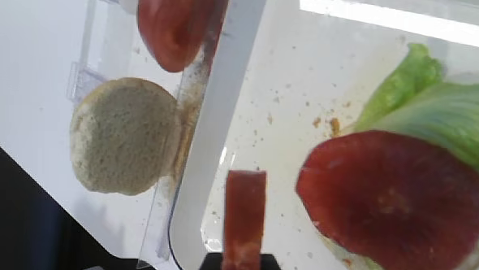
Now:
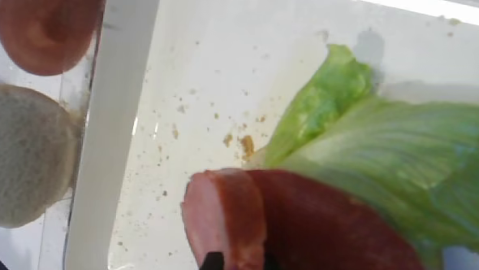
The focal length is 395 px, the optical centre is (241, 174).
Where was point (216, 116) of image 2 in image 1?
[307, 104]
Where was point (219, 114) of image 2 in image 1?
[310, 102]
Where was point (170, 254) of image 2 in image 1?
hidden
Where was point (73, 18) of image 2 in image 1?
[195, 29]
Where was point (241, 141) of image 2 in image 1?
[329, 122]
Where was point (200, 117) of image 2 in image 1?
[293, 105]
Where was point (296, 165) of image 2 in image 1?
[387, 127]
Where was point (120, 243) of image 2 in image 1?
[214, 212]
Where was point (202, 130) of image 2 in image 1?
[294, 115]
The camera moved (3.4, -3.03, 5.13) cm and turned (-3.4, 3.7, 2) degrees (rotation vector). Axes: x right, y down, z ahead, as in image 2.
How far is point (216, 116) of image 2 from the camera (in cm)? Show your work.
In image 1: (307, 104)
Lens distortion: small
Corrected for the turn = (307, 104) rotated by (3.4, -3.7, -2) degrees = (279, 78)
Parallax in x = 279 − 216 = 63 px
Pixels from centre = 279 − 241 = 38 px
Depth = (focal length × move right − pixels from centre × move ahead) ÷ parallax = (395 × 3.4 − 38 × 5.13) ÷ 63 = (1343 − 194.94) ÷ 63 = 1148.06 ÷ 63 = 18.2 cm
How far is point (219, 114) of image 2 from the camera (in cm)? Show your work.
In image 1: (310, 102)
Lens distortion: small
Corrected for the turn = (310, 102) rotated by (3.4, -3.7, -2) degrees = (282, 76)
Parallax in x = 282 − 219 = 63 px
Pixels from centre = 282 − 241 = 41 px
Depth = (focal length × move right − pixels from centre × move ahead) ÷ parallax = (395 × 3.4 − 41 × 5.13) ÷ 63 = (1343 − 210.33) ÷ 63 = 1132.67 ÷ 63 = 18.0 cm
